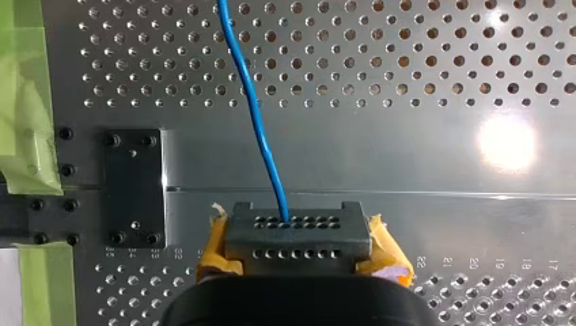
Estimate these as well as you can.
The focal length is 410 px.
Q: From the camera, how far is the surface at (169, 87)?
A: Roughly 32.7cm.
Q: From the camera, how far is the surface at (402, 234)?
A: Roughly 32.6cm.
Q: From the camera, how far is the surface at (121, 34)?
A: Roughly 32.4cm.
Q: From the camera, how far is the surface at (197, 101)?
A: Roughly 32.5cm.
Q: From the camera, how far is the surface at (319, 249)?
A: Roughly 11.4cm.
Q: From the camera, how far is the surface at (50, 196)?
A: Roughly 34.8cm.
